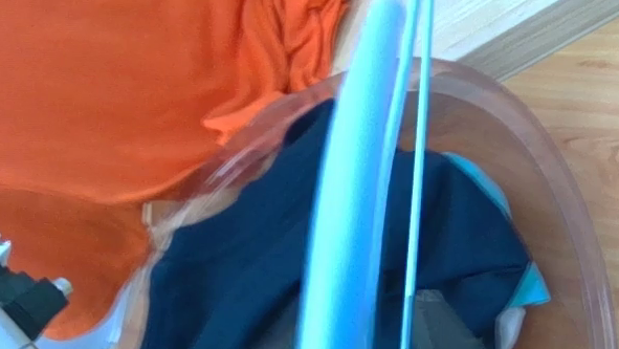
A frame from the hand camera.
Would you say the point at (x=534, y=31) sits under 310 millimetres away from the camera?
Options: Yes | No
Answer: No
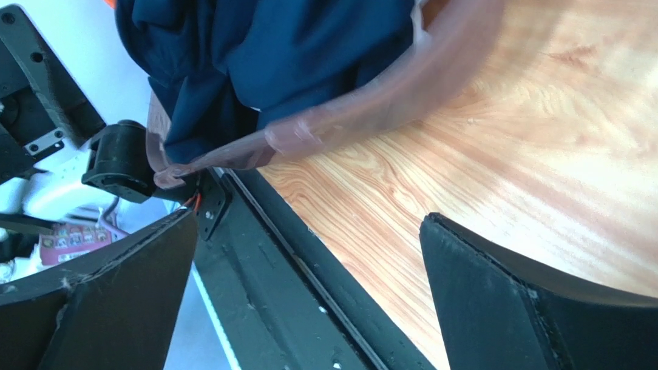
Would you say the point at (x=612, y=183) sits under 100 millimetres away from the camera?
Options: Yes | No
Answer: No
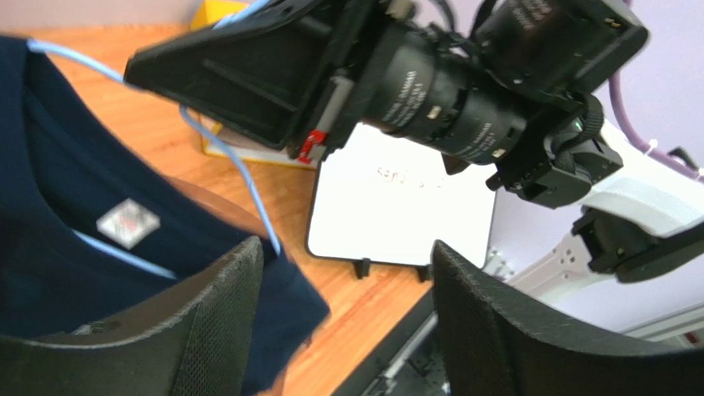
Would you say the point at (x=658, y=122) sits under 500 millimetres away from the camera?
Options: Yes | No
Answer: No
